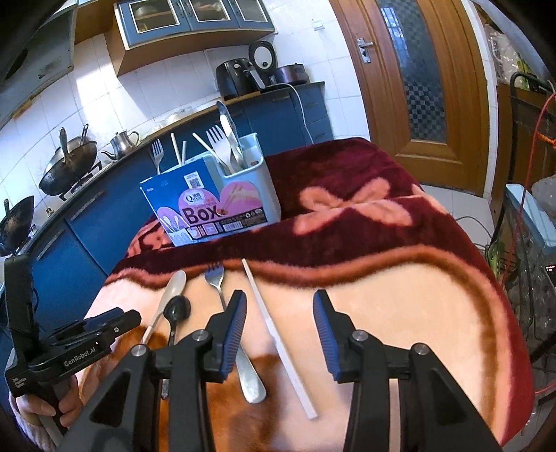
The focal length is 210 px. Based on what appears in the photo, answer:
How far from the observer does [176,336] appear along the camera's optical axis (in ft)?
0.591

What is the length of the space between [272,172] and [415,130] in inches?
47.08

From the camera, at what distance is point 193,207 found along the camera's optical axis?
0.268m

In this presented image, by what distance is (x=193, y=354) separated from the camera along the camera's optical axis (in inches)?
2.55

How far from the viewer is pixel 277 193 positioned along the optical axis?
0.353 metres

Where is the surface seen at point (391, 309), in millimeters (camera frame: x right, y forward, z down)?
(85, 139, 52)

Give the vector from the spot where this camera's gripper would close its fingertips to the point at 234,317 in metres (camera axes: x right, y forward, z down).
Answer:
(-0.022, -0.035, -0.001)

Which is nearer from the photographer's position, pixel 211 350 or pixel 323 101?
pixel 211 350

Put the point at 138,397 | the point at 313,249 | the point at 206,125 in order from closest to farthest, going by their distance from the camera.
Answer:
the point at 138,397, the point at 313,249, the point at 206,125

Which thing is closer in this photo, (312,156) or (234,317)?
(234,317)

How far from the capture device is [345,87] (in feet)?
3.653

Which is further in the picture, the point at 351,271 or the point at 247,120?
the point at 247,120

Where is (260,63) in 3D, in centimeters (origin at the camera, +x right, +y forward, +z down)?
(-12.8, 111.5, -125.8)

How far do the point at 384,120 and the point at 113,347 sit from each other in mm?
1579

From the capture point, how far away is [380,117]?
110.2 centimetres

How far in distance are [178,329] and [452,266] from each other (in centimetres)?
26.7

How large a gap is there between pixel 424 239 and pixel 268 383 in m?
0.190

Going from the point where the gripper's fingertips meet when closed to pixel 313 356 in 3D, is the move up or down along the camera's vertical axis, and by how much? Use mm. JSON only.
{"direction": "down", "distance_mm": 44}

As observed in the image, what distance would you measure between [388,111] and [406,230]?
4.280 feet

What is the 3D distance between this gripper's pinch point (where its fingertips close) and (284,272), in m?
0.078

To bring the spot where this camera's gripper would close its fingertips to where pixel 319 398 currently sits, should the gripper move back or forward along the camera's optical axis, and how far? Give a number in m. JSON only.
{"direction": "back", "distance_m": 0.022}

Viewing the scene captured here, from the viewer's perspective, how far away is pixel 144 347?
64 millimetres

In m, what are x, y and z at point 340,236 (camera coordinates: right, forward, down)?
(0.065, 0.219, -0.005)

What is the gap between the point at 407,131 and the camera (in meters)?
1.054

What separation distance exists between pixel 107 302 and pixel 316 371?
34.5cm

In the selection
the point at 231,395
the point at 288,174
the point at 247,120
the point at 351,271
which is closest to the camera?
the point at 231,395

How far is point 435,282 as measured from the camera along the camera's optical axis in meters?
0.138
